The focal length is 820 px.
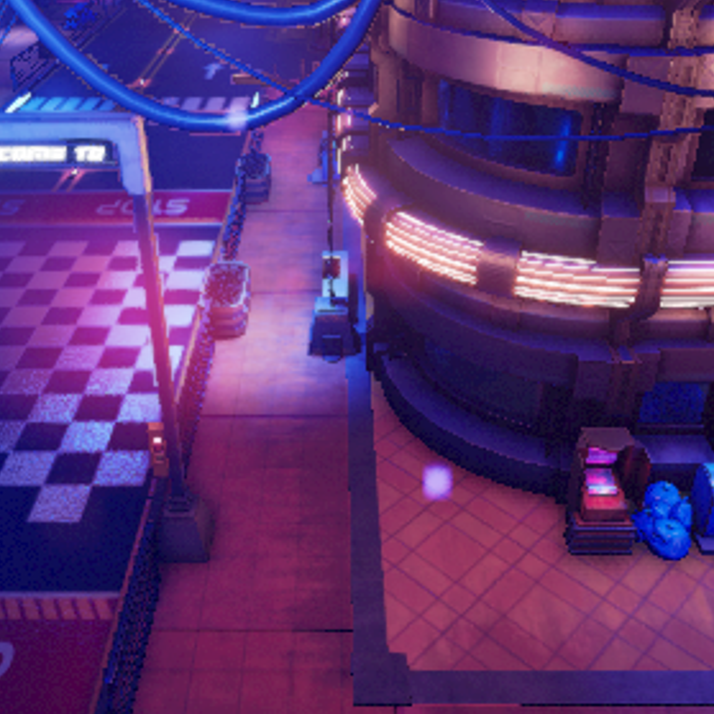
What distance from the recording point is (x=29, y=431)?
16343 millimetres

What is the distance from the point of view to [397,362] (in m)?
16.9

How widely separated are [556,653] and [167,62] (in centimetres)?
3617

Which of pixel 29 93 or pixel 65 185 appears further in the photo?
pixel 29 93

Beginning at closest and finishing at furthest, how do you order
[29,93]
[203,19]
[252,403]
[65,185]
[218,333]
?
[252,403] < [218,333] < [65,185] < [29,93] < [203,19]

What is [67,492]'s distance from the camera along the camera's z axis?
49.1 feet

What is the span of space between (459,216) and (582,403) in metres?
3.89

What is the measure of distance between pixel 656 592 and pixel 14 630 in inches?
384

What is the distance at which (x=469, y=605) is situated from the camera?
12.9 m

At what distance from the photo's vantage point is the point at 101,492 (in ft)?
49.2

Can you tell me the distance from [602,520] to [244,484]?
6085 mm

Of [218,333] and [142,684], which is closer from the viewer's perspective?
[142,684]

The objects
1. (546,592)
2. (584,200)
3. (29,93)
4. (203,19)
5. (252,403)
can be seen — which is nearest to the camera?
(584,200)

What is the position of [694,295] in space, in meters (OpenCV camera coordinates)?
(4.88, -0.97, 12.10)

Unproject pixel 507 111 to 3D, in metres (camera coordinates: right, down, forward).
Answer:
(2.28, -3.80, 12.25)

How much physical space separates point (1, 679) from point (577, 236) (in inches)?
410

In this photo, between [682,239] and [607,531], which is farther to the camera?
[607,531]

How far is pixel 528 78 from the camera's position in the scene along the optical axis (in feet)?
36.3

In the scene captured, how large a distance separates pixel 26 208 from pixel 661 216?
2032 cm

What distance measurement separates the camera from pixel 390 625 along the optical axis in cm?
1258

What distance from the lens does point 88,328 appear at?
19464mm

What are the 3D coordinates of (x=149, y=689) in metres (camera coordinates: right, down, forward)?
(-2.87, 4.47, 11.66)

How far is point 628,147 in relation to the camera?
11531 mm
